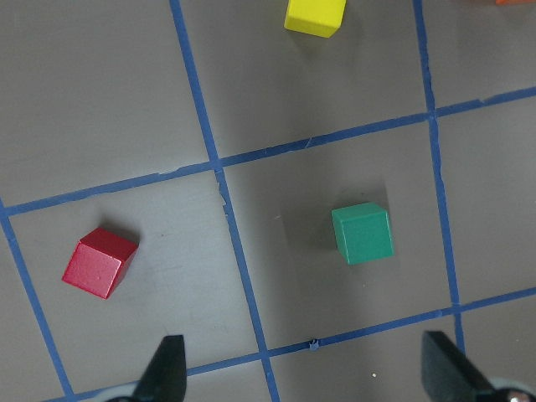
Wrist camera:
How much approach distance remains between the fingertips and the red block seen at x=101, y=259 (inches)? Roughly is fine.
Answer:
9
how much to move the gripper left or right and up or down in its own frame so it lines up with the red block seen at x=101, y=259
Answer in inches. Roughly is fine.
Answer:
left: 7, down: 1
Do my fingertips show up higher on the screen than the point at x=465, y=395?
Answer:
yes
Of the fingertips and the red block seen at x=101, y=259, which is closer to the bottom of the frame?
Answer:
the fingertips
